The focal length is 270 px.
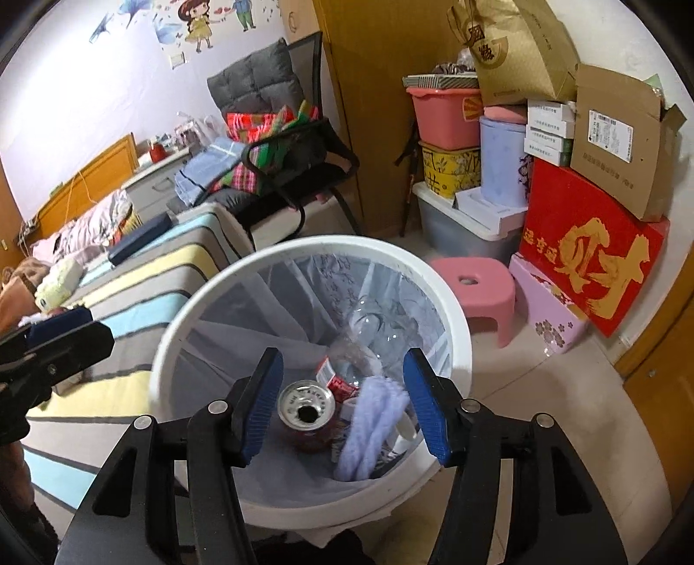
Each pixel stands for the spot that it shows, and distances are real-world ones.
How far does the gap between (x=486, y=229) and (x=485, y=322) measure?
11.00 inches

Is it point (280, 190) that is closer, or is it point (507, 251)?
point (280, 190)

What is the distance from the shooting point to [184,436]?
0.196ft

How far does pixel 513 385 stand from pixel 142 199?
159.3 centimetres

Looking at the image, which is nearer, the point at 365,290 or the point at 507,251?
the point at 365,290

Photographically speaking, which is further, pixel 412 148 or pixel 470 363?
pixel 412 148

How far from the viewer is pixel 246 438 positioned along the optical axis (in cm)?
6.3

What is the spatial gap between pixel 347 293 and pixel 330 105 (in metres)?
0.75

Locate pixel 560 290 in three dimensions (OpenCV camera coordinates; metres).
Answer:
(0.574, 0.018, 0.553)

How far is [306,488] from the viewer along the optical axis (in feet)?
0.50

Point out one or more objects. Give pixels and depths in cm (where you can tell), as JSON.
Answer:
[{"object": "red label", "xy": [338, 382], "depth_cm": 22.7}, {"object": "soft lilac foam net sleeve", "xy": [369, 429]}, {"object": "round white trash bin", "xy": [456, 331], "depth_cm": 15.1}]

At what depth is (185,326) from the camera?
20.5cm

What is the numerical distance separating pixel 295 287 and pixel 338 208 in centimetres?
108.3

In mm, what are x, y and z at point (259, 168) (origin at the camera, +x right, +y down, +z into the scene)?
(-202, -268, 564)

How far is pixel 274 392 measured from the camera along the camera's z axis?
96 mm

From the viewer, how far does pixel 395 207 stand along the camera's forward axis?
1.03 metres

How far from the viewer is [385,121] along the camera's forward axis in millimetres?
793

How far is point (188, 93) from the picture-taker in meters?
1.03
